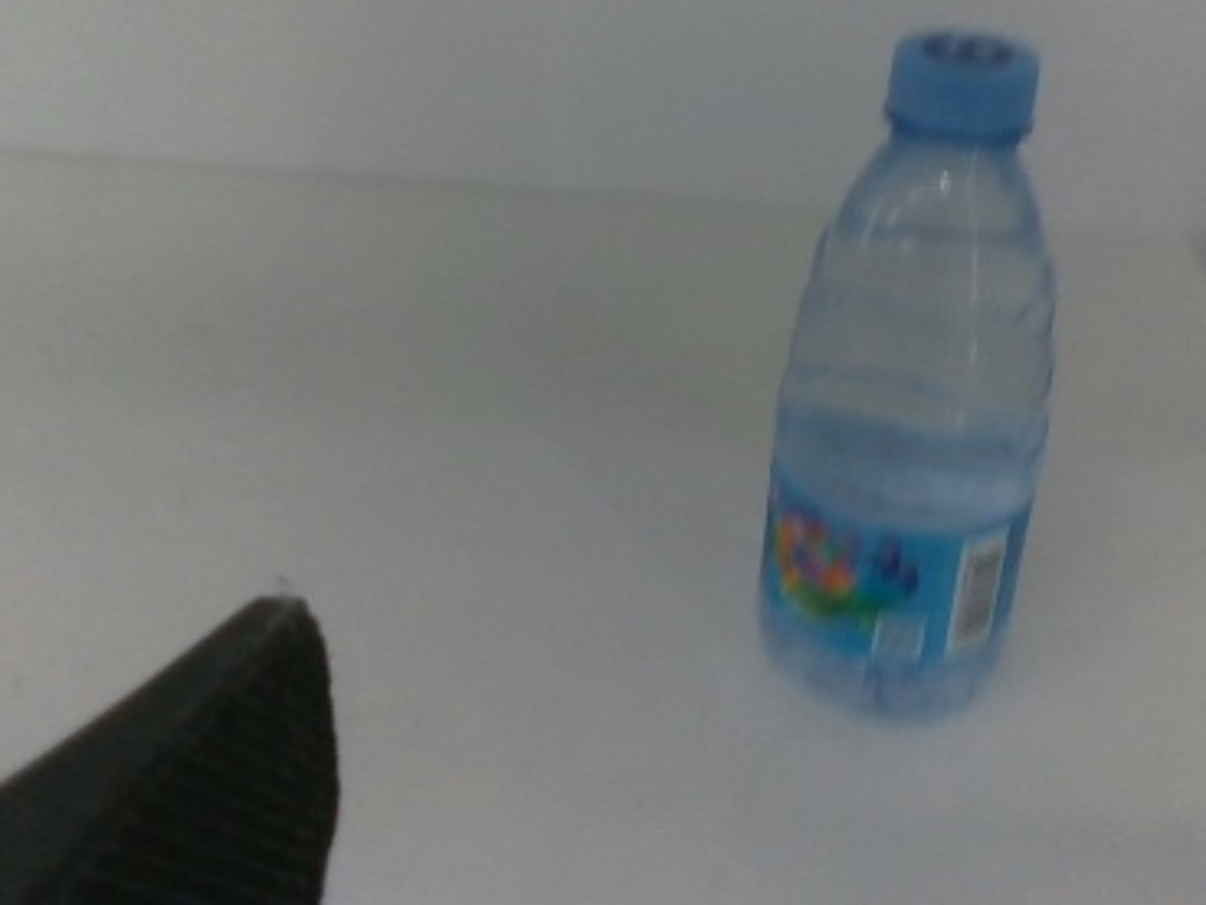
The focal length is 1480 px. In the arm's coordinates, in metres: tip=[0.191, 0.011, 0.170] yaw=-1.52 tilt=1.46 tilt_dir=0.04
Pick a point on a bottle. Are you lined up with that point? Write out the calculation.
Bottle: pixel (922, 431)
Spot straight below the gripper: below the image
Offset right in the image: about 0.050 m
Offset up in the image: about 0.196 m
Image right, in the arm's axes = (cos(yaw), sin(yaw)) = (cos(-1.52), sin(-1.52)) = (0.051, -0.999)
Image up, in the arm's axes = (-sin(yaw), cos(yaw)) = (0.999, 0.051)
Move = offset right * image right + offset up * image up = 0.050 * (0.051, -0.999) + 0.196 * (0.999, 0.051) = (0.198, -0.040) m
Goal = tip + move = (0.191, 0.011) + (0.198, -0.040) = (0.389, -0.029) m
Distance to move = sqrt(0.198^2 + (-0.040)^2) = 0.202 m
Lined up (within 0.02 m)? 0.202 >= 0.02, so no
